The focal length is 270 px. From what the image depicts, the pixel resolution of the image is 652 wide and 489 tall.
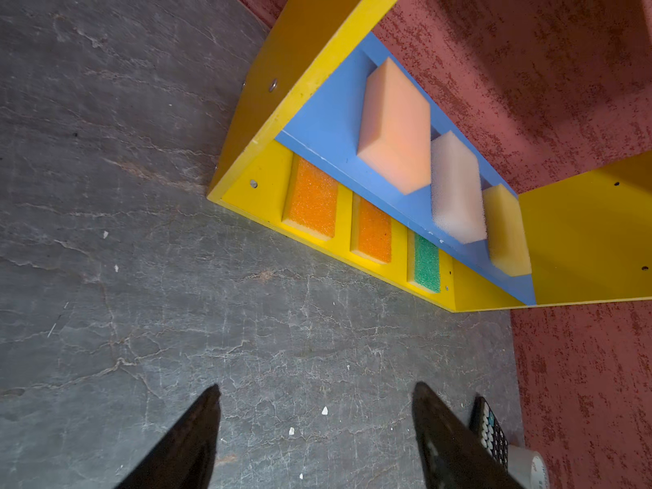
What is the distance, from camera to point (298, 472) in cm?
29.5

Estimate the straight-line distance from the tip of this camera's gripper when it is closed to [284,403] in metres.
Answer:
0.240

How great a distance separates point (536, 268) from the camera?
19.01 inches

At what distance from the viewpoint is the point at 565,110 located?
0.500m

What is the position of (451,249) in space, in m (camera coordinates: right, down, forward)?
(0.146, 0.005, 0.328)

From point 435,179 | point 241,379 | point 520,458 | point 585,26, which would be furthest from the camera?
point 520,458

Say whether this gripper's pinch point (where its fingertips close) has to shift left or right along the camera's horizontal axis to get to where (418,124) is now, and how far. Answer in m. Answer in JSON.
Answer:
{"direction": "right", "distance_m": 0.095}

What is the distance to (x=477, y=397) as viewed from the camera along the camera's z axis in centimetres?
55.8

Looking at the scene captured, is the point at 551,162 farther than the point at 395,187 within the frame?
Yes

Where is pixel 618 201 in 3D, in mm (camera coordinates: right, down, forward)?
(435, -60, 425)

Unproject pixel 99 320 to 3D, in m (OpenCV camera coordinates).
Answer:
(-0.185, 0.058, 0.218)

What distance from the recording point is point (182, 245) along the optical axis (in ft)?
0.890

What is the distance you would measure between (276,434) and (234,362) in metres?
0.086

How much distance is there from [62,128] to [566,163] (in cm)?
83.1

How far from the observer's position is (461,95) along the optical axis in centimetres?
50.2

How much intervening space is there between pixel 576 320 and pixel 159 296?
2.963 feet

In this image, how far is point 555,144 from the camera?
56.5 centimetres

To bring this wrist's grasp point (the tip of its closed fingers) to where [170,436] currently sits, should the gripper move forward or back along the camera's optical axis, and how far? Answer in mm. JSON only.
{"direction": "back", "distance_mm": 24}

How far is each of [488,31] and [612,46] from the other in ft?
0.567

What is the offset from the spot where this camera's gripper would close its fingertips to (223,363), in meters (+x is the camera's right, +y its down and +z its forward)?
(-0.099, 0.061, 0.177)

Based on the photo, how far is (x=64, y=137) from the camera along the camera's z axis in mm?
230

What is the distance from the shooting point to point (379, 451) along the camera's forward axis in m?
0.371

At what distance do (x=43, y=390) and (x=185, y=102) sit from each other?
278 millimetres

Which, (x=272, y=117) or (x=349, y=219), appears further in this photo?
(x=349, y=219)

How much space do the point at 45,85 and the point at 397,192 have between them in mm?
328

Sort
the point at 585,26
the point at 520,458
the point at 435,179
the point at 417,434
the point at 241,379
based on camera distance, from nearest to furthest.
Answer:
the point at 417,434 → the point at 241,379 → the point at 435,179 → the point at 585,26 → the point at 520,458

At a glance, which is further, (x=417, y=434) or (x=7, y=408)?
(x=7, y=408)
